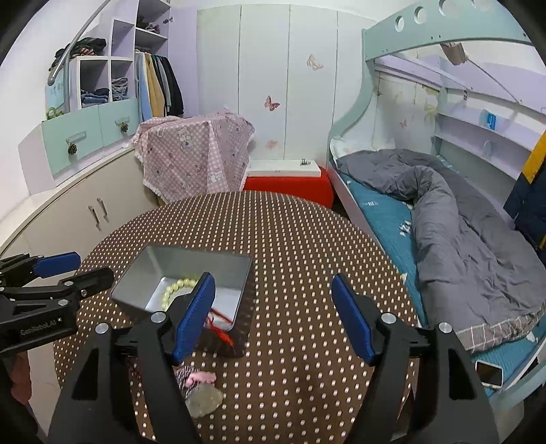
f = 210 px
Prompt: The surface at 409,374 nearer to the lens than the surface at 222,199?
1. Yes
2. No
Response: 1

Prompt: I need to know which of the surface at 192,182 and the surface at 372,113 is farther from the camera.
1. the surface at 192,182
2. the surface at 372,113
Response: 2

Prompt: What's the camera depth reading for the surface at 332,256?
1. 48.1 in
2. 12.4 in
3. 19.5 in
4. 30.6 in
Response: 2

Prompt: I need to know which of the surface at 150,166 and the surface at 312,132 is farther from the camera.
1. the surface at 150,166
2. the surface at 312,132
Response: 2

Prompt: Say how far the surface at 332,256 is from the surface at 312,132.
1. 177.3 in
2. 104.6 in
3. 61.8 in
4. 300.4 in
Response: 3

